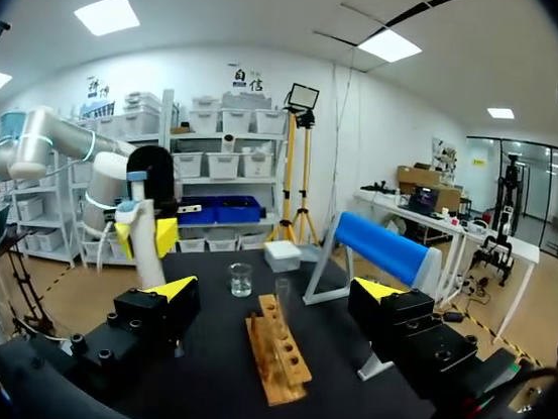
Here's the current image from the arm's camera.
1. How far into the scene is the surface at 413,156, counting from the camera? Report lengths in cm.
About 316.9 centimeters.
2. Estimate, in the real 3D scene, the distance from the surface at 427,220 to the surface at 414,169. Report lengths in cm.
About 162.1 centimeters.
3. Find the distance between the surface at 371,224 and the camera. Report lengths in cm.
About 41.2 centimeters.
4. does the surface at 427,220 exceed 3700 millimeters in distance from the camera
No.
